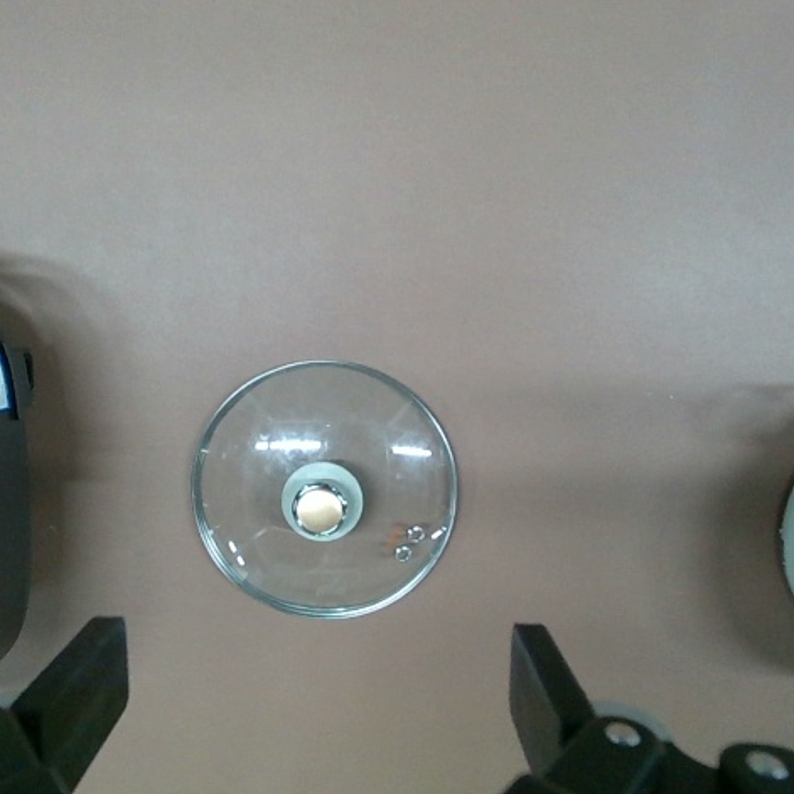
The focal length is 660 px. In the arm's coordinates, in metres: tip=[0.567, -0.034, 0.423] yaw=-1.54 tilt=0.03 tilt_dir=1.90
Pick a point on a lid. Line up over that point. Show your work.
Lid: at (388, 447)
Going straight down, the gripper lands at: (364, 434)
Offset right in the picture ≈ 0.022 m
Offset up in the picture ≈ -0.013 m
Picture right, in the arm's axes = (cos(yaw), sin(yaw)) = (cos(-1.54), sin(-1.54)) = (0.031, -1.000)
Picture up, in the arm's axes = (-sin(yaw), cos(yaw)) = (1.000, 0.031)
Move = offset right × picture right + offset up × picture up = 0.022 × (0.031, -1.000) + (-0.013) × (1.000, 0.031) = (-0.012, -0.022) m
Target = tip + move = (0.567, -0.034) + (-0.012, -0.022) = (0.555, -0.056) m
Length of the move = √((-0.012)² + (-0.022)²) = 0.025 m
Lined up before moving (within 0.02 m)? 0.025 ≥ 0.02, so no
